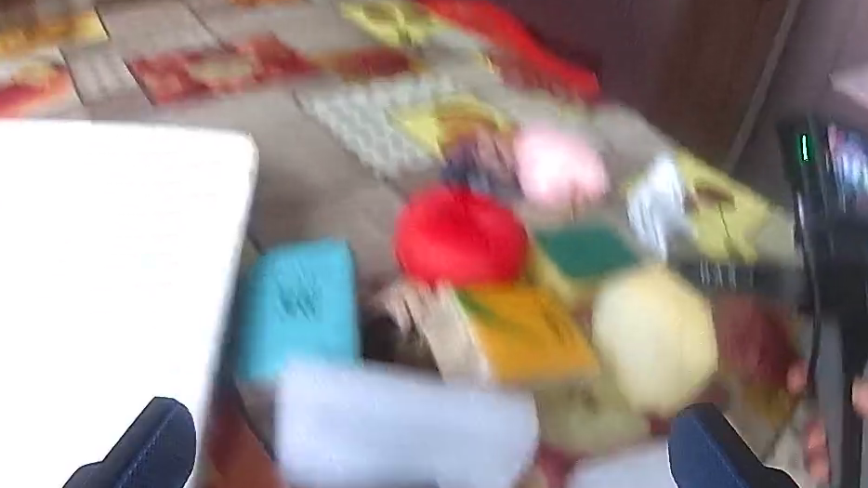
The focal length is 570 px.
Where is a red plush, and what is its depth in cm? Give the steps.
Location: (458, 234)
Edge pixels: (393, 232), (528, 241)
Apparent size = sqrt((528 - 393)^2 + (241 - 232)^2) = 135 px
True size: about 6.8 cm
Depth = focal length * true size / apparent size = 570 * 6.8 / 135 = 28.7 cm
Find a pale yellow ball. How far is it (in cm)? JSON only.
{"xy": [657, 337], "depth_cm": 24.3}
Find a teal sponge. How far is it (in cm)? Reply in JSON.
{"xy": [300, 309], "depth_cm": 23.4}
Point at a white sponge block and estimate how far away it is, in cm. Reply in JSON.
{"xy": [401, 435], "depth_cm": 18.2}
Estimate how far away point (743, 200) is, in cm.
44.8
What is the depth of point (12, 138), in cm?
27.9
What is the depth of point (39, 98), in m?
0.394
